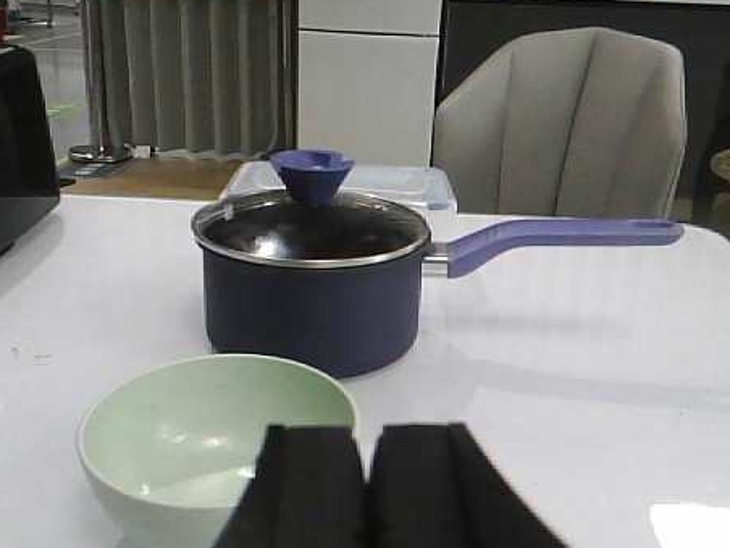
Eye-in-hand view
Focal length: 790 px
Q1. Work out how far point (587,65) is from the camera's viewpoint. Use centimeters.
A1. Somewhere near 157.6 centimeters.

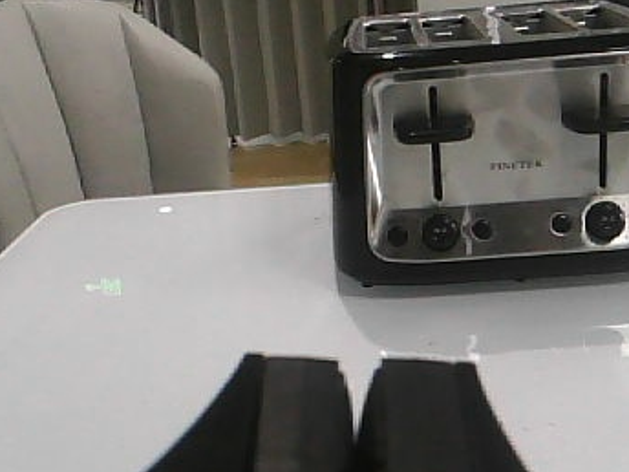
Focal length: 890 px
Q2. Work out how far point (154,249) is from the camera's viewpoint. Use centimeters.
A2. Somewhere near 79.4 centimeters.

